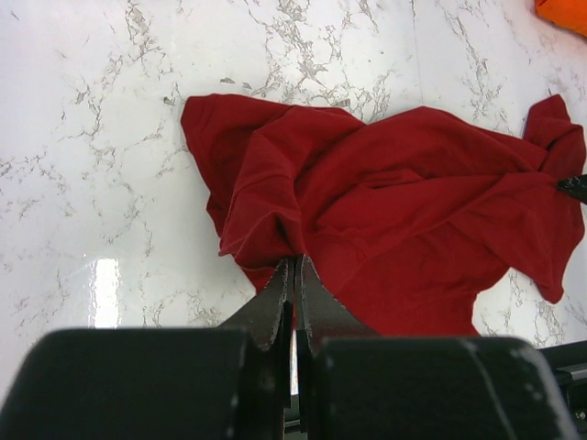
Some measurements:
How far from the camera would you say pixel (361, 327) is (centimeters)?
Approximately 7.8 cm

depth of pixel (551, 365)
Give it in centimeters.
Approximately 46.0 cm

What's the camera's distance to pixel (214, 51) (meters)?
Approximately 0.355 m

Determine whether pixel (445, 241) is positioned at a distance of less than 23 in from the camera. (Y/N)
Y

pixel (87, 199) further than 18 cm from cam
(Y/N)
Y

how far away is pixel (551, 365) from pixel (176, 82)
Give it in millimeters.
Approximately 560 mm

